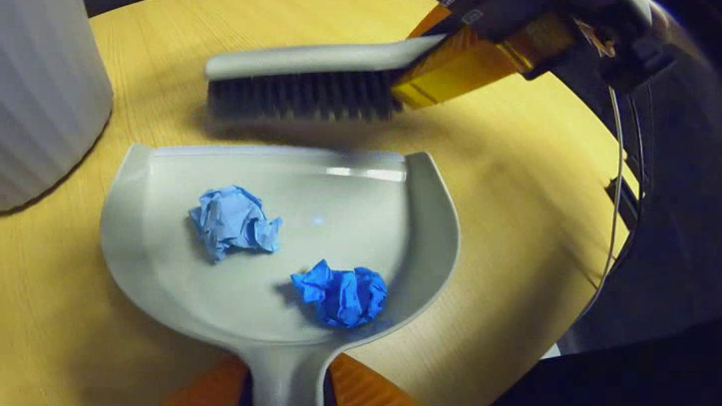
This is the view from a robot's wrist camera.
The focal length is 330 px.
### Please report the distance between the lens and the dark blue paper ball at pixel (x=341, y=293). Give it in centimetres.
The dark blue paper ball at pixel (x=341, y=293) sits about 13.9 cm away.

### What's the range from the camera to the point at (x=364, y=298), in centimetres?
That's 14.2 cm.

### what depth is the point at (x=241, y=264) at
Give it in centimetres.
It's roughly 14.8 cm from the lens.

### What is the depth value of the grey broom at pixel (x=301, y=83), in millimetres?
164 mm from the camera.

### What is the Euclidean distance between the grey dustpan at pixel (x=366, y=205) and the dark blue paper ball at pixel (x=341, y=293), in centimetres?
Around 6.2 cm, point to point.

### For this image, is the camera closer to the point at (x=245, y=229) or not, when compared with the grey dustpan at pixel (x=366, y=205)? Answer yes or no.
Yes

